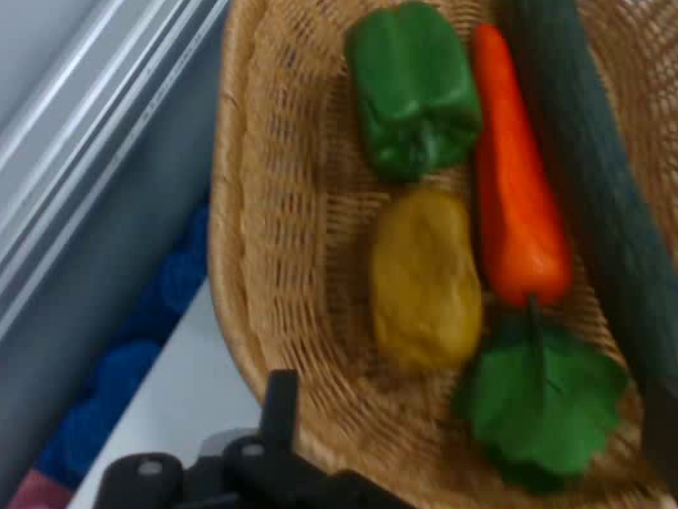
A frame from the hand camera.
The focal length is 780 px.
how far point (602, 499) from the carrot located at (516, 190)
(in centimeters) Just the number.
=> 15.1
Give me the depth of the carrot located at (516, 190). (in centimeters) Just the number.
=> 39.5
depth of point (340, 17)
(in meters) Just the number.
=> 0.473
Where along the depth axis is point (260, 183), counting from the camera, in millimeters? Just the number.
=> 416
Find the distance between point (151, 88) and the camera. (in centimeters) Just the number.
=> 59.8
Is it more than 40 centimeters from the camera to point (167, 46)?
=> Yes
